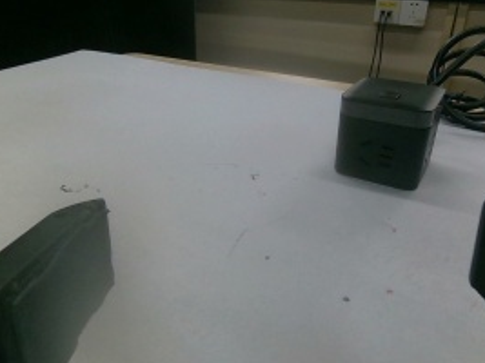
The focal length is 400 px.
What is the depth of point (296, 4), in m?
1.520
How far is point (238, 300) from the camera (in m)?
0.182
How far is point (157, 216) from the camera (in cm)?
24.1
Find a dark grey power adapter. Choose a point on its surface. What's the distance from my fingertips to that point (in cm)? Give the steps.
Where the fingertips would meet: pixel (286, 211), depth ≈ 11.2 cm
Dark grey power adapter: pixel (391, 107), depth ≈ 24.5 cm
Forward = object depth - fingertip depth = 24.5 - 11.2 = 13.3 cm
Right of the fingertips ≈ 7.6 cm
Down from the fingertips ≈ -5.6 cm
Total distance = sqrt(forward^2 + right^2 + down^2) = sqrt(13.3^2 + 7.6^2 + (-5.6)^2) = 16.3 cm
